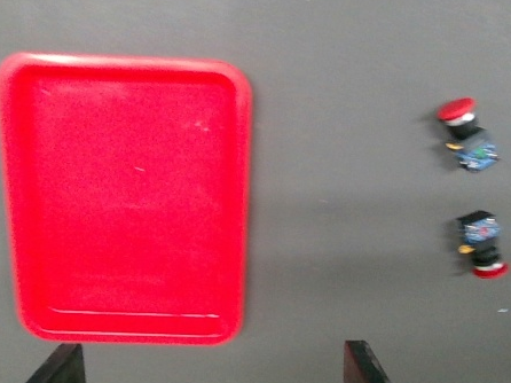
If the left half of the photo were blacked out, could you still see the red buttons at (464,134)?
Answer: yes
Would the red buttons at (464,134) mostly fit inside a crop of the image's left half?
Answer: no
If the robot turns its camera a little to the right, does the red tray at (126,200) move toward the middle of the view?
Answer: no
